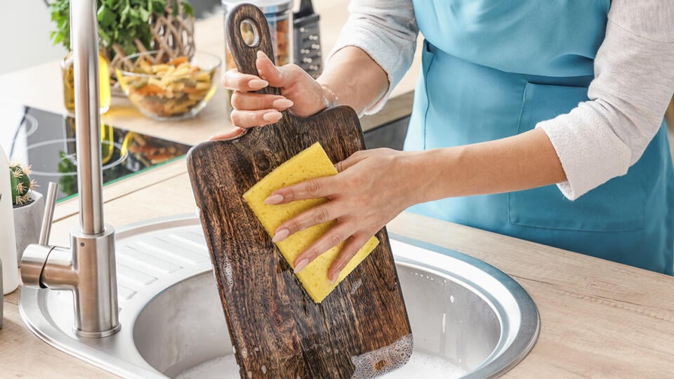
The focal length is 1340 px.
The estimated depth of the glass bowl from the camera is 2.15 m.
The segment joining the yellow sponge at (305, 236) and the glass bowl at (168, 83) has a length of 0.73 m.
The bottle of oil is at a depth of 2.18 m.
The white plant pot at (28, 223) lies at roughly 1.57 m from the camera.
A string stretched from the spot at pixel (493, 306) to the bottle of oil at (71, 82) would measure 0.93 m.
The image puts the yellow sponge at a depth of 1.50 m.
